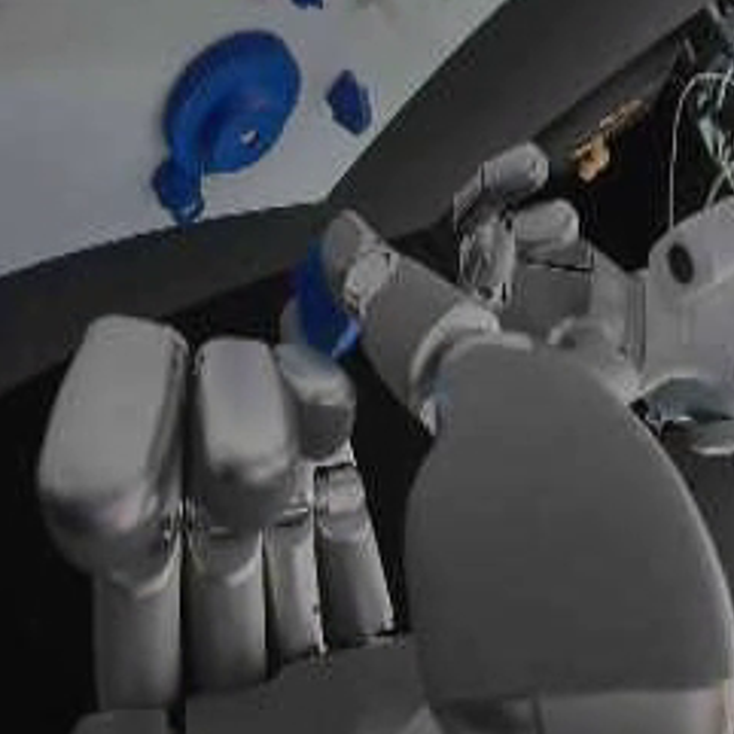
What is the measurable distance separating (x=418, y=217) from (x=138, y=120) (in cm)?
52.7

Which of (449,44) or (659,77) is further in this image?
(659,77)

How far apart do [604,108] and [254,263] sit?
1.45 m

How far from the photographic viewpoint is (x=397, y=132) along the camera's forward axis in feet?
1.04

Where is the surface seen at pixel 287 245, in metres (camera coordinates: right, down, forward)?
(-0.076, -0.094, 0.387)

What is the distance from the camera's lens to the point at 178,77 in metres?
0.13

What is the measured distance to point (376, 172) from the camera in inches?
14.40

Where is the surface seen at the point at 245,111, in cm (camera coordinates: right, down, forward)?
(-4.8, -8.0, 14.7)

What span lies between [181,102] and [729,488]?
104.14 inches

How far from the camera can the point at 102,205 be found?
15.9 centimetres

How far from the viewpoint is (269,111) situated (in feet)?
0.52

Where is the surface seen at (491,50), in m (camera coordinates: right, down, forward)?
(0.091, -0.195, 0.272)

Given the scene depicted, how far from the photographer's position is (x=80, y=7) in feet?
0.28

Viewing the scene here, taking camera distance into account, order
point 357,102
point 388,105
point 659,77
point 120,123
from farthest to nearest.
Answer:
point 659,77, point 388,105, point 357,102, point 120,123

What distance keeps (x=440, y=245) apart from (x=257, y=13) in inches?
52.55

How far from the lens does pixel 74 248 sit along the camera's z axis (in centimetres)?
16.6

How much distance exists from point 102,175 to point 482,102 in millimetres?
332

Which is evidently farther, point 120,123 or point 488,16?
point 488,16

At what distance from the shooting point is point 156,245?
23.3 cm

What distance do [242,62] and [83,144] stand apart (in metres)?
0.06

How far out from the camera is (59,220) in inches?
5.73

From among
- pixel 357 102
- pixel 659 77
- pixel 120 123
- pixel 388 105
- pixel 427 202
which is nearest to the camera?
pixel 120 123

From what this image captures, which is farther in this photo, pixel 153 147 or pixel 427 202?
pixel 427 202
